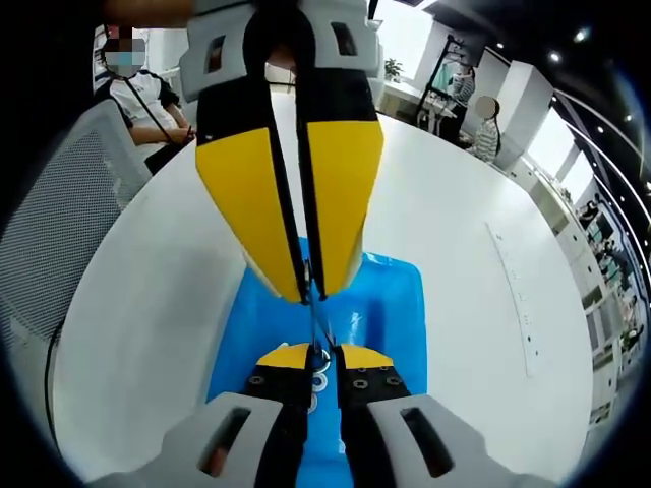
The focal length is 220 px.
Say which is more distant from the camera: point column 427, row 278 or the blue container at column 393, row 306.

Point column 427, row 278.

quick q: point column 479, row 285 under 0.4 m from the cam?

yes

I want the one farther from the camera, point column 182, row 371 or point column 458, row 334.

Point column 458, row 334, by depth.

Of the two, point column 197, row 374 and point column 404, row 247, which one is farther back?

Point column 404, row 247, it's more distant.

Give me the range from the camera to point column 394, row 319. Roughly is fine.

0.16 m from the camera.

